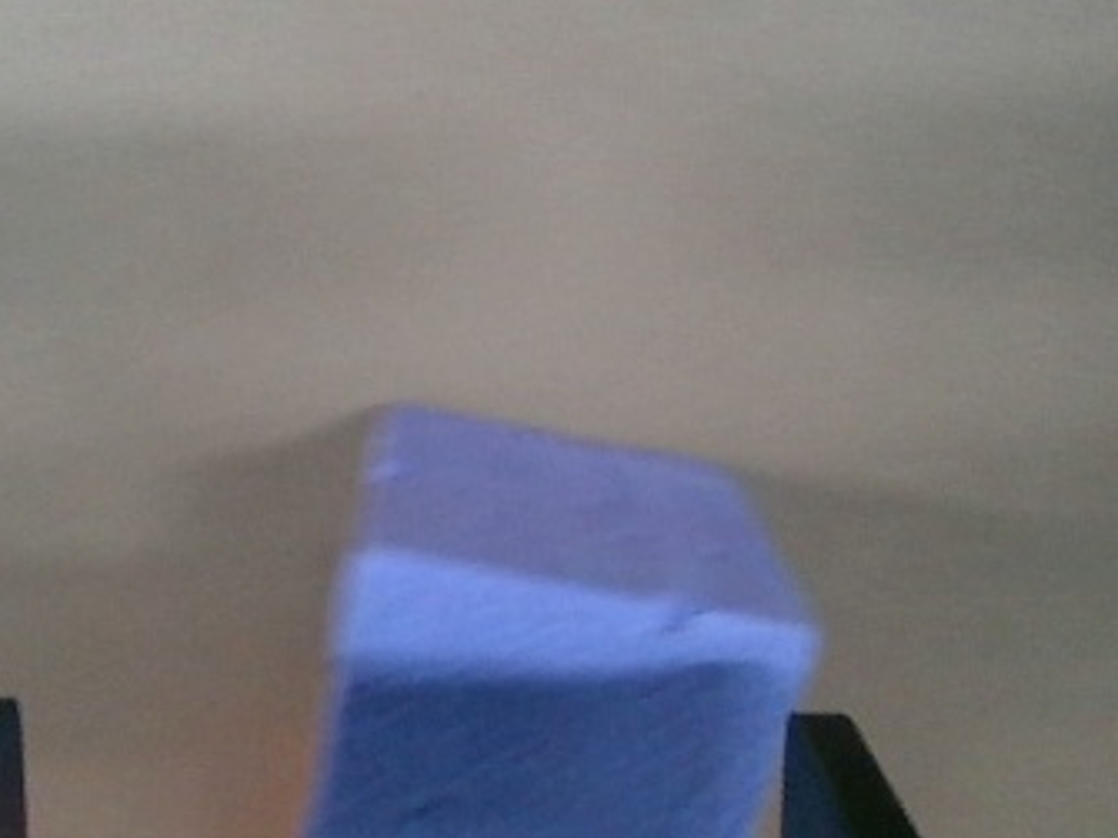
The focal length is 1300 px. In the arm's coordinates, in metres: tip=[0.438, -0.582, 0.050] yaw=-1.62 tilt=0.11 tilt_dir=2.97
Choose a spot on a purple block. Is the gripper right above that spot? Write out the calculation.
Purple block: pixel (559, 689)
Where the gripper would land: (406, 777)
Offset right in the picture ≈ 0.019 m
Offset up in the picture ≈ 0.014 m
Picture right, in the arm's axes = (cos(yaw), sin(yaw)) = (cos(-1.62), sin(-1.62)) = (-0.049, -0.999)
Picture up, in the arm's axes = (-sin(yaw), cos(yaw)) = (0.999, -0.049)
Move = offset right × picture right + offset up × picture up = 0.019 × (-0.049, -0.999) + 0.014 × (0.999, -0.049) = (0.013, -0.020) m
Target = tip + move = (0.438, -0.582) + (0.013, -0.020) = (0.451, -0.602) m
Distance to move = √(0.013² + (-0.020)²) = 0.024 m
Lined up (within 0.02 m)? 0.024 ≥ 0.02, so no
